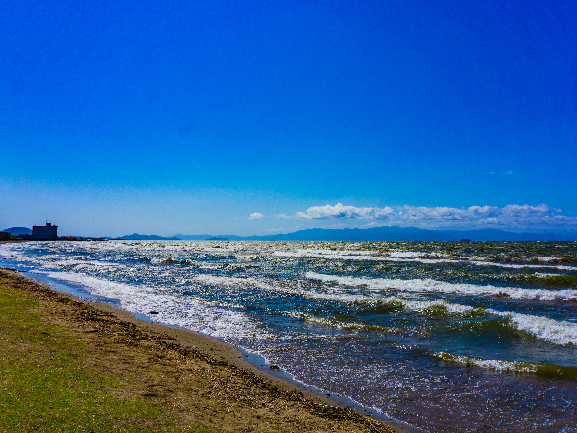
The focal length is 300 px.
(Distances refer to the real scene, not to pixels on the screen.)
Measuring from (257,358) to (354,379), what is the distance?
9.50ft

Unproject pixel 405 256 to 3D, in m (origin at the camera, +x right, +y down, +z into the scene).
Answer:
(17.63, 6.18, 45.20)

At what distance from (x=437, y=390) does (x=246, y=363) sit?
15.7 feet

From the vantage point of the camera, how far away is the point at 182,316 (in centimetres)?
1375

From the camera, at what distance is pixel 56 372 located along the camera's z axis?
5466 mm

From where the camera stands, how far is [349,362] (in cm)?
836

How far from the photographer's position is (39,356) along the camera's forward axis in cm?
604

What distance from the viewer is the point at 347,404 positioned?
20.1 feet

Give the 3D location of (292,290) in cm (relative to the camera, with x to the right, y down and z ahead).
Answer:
(25, 503, 2016)

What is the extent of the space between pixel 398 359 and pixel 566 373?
399 centimetres

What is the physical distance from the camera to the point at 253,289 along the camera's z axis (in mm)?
20445

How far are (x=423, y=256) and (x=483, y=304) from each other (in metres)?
29.6

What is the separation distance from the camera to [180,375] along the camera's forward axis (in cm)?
673

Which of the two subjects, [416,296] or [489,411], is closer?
[489,411]

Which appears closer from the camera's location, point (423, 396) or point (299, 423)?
point (299, 423)

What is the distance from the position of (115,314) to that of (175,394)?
9.20m

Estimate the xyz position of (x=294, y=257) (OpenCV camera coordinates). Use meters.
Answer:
(1.01, 6.66, 48.20)

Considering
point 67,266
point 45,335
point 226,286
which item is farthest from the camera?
point 67,266

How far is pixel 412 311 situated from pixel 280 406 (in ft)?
34.4

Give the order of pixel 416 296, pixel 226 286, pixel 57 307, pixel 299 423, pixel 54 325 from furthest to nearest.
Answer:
1. pixel 226 286
2. pixel 416 296
3. pixel 57 307
4. pixel 54 325
5. pixel 299 423

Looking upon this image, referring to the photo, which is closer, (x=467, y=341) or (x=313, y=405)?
(x=313, y=405)

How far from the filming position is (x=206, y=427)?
4623mm

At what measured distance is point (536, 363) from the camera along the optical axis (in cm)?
808
